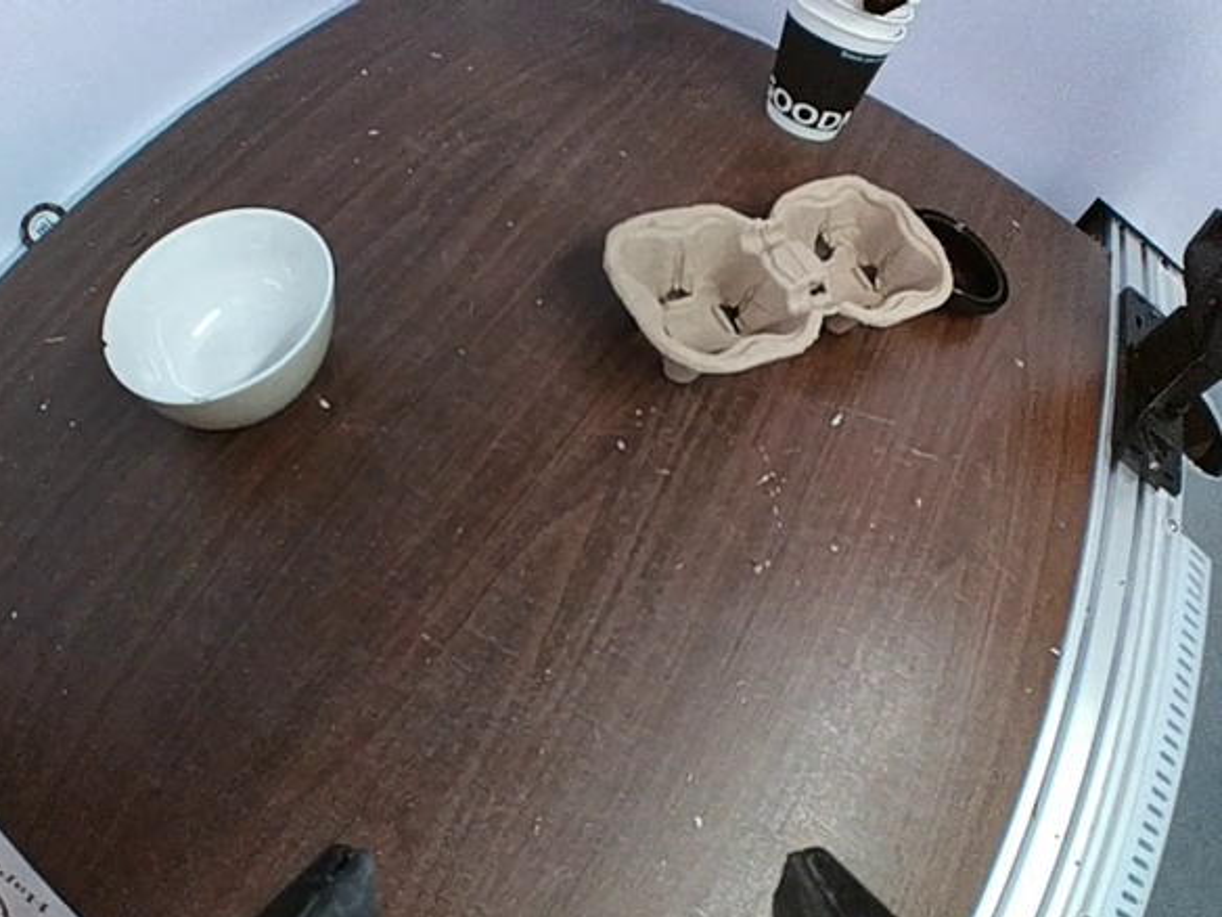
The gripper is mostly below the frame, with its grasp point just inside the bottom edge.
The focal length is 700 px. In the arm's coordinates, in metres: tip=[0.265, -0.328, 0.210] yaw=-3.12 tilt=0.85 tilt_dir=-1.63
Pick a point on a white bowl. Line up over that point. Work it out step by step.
White bowl: at (220, 319)
Where the gripper would land: (538, 845)
Gap right in the picture: about -0.174 m
Gap up in the picture: about 0.242 m
Picture right, in the arm's axes = (cos(yaw), sin(yaw)) = (cos(-3.12), sin(-3.12)) = (-1.000, -0.022)
Picture up, in the arm's axes = (-sin(yaw), cos(yaw)) = (0.022, -1.000)
Move = gap right * picture right + gap up * picture up = -0.174 * (-1.000, -0.022) + 0.242 * (0.022, -1.000) = (0.179, -0.238) m
Goal = tip + move = (0.265, -0.328) + (0.179, -0.238) = (0.444, -0.566) m
Length of the move = sqrt(0.179^2 + (-0.238)^2) = 0.298 m
Lined up before the move (within 0.02 m)? 0.298 >= 0.02, so no
